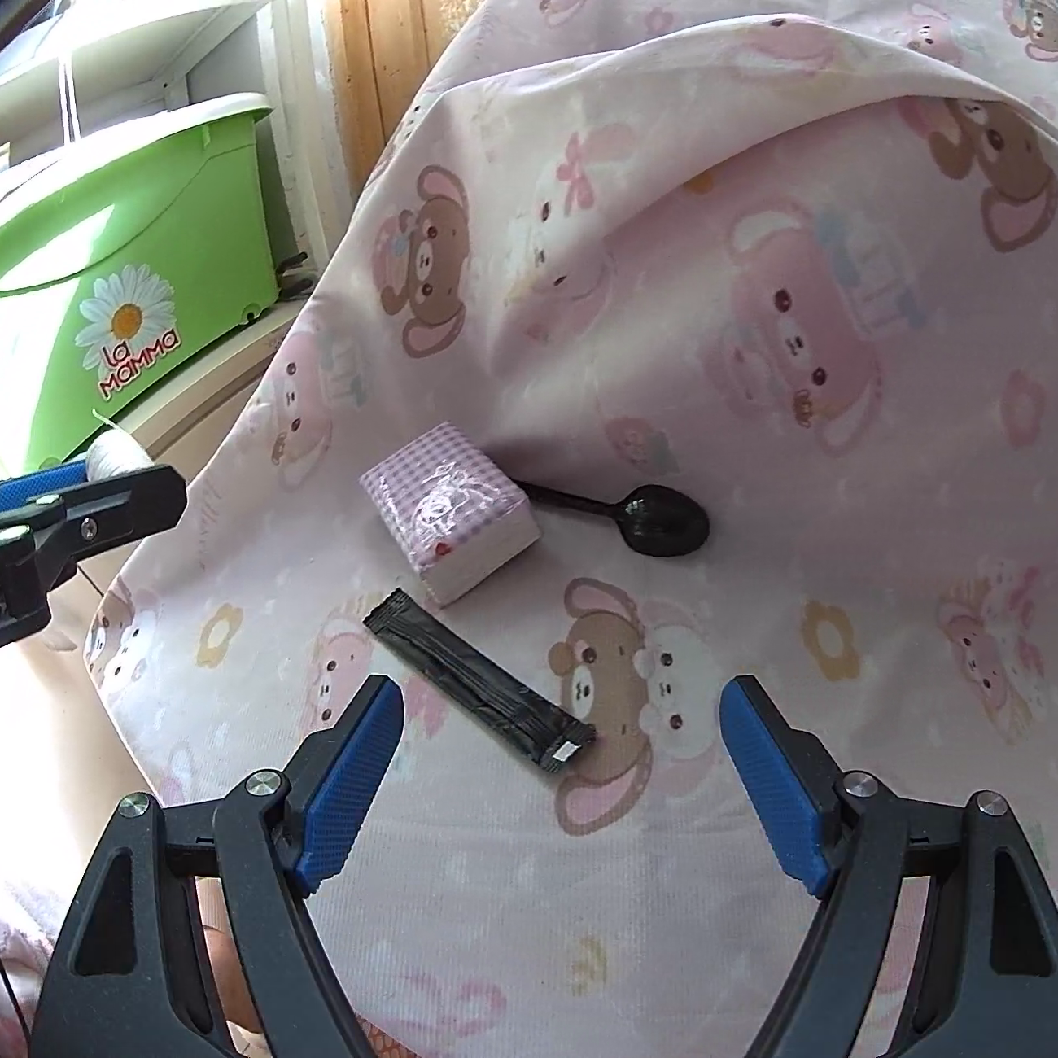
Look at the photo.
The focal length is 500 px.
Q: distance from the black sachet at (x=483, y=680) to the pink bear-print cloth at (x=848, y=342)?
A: about 166 mm
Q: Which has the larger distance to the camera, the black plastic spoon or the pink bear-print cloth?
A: the black plastic spoon
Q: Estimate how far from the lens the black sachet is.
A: about 169 mm
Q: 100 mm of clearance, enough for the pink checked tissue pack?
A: yes
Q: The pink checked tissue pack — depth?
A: about 190 mm
